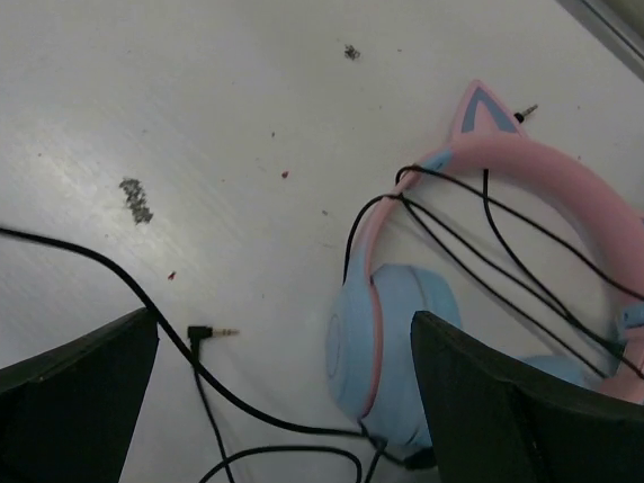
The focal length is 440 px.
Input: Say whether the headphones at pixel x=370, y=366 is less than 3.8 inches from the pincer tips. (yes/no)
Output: Yes
